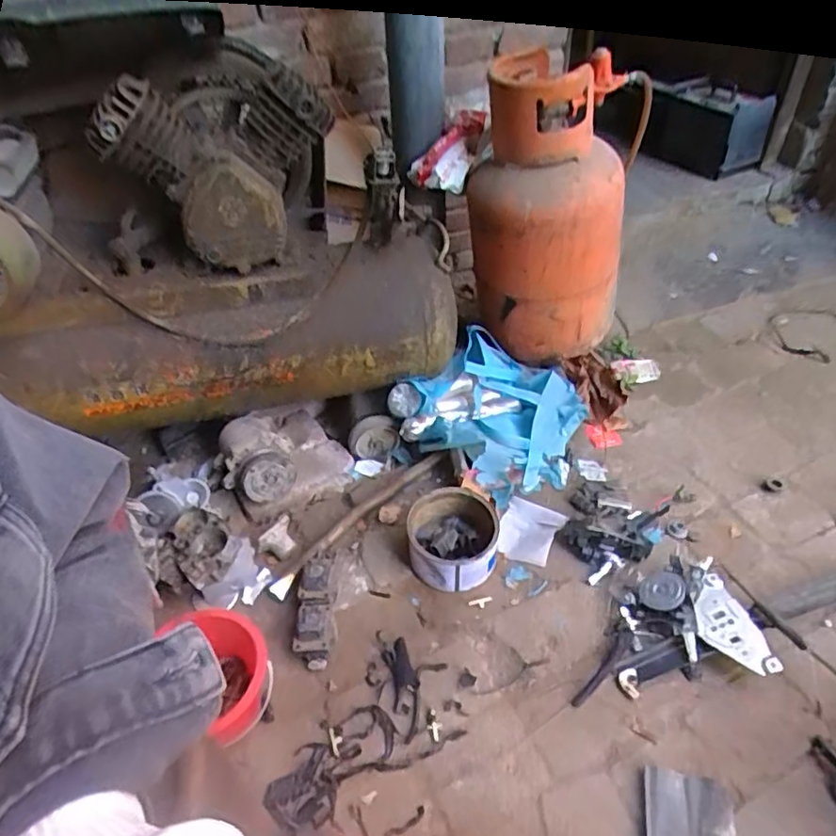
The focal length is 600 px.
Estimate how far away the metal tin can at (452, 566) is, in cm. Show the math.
Edge pixels: (452, 487), (452, 592)
True size ~ 17.9 cm
Apparent size = 592 - 487 = 105 px
Depth = focal length * true size / apparent size = 600 * 17.9 / 105 = 102.3 cm
